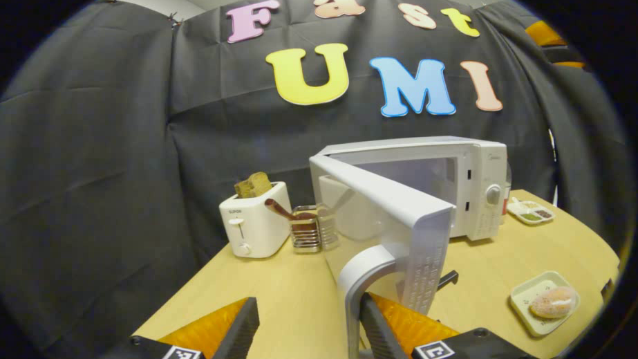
### How far back from the lens is the surface at 207,132? Roughly is fine.
About 82 cm.

### How far back from the lens is the surface at 314,269? Roughly is fine.
About 46 cm.

### How far back from the lens is the surface at 251,178? Roughly is fine.
About 58 cm.

